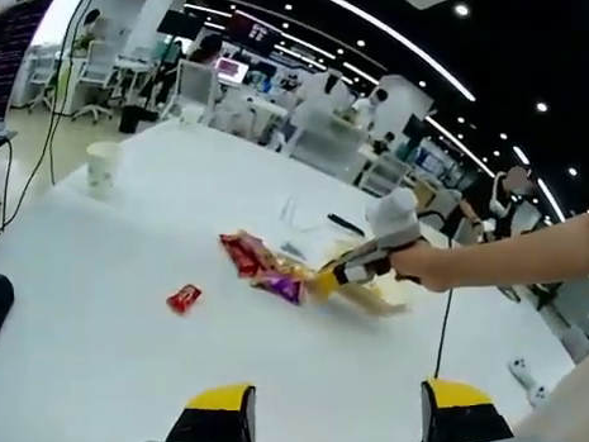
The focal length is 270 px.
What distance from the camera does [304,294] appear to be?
0.424 metres

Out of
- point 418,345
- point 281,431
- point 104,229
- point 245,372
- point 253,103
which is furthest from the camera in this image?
point 253,103

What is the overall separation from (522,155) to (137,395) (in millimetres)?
6006

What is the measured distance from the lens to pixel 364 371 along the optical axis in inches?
12.90

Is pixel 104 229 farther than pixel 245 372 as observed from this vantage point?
Yes

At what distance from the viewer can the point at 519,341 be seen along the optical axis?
642mm

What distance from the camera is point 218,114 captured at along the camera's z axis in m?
1.934

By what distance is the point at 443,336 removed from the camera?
484 mm

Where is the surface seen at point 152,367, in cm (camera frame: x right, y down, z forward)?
(-15.3, 14.1, 21.9)

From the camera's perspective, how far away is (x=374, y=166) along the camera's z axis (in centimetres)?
304.3

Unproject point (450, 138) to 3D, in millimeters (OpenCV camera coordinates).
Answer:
(3101, -1815, 4694)

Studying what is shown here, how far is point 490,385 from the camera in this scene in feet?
1.263

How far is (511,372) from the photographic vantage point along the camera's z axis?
0.454 m

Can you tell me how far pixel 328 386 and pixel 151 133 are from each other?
838mm

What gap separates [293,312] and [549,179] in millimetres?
5920

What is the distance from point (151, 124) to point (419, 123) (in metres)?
3.755

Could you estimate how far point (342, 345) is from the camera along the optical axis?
0.359 m

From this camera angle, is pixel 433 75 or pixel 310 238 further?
pixel 433 75

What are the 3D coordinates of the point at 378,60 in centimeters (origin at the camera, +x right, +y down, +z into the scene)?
(162.6, -355.2, 487.3)

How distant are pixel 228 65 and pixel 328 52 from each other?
368.4 centimetres

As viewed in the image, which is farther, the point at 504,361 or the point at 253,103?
the point at 253,103

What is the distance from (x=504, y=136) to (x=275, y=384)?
5740mm

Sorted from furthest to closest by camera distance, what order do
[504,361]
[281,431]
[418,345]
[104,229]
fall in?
[504,361], [418,345], [104,229], [281,431]
